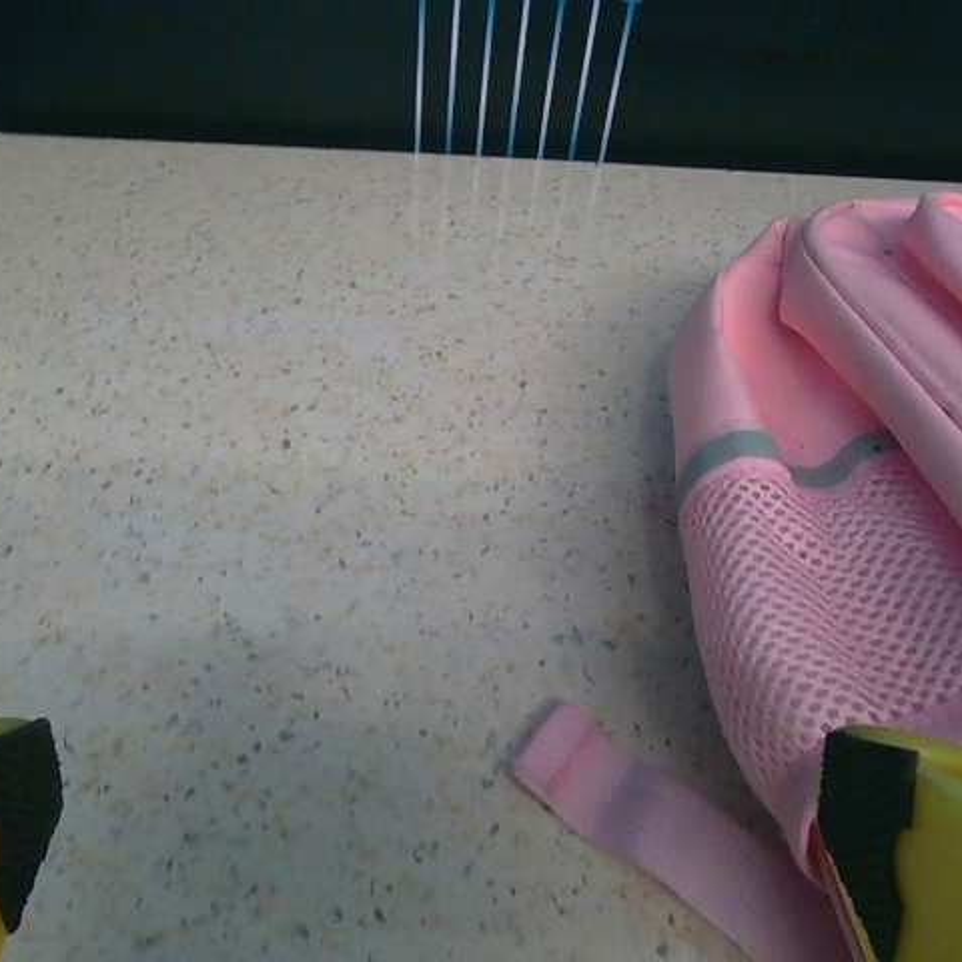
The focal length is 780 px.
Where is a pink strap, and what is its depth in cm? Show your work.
Position in the image: (626, 806)
Opposite edges: (666, 884), (720, 809)
Apparent size = √((720 - 666)² + (884 - 809)²) = 92 px
Actual size ≈ 2.3 cm
Distance = focal length × actual size / apparent size = 780 × 2.3 / 92 = 19.5 cm
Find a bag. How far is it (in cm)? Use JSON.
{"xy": [866, 375], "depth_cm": 19.7}
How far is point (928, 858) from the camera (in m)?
0.07
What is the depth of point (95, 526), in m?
0.25
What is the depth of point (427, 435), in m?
0.28
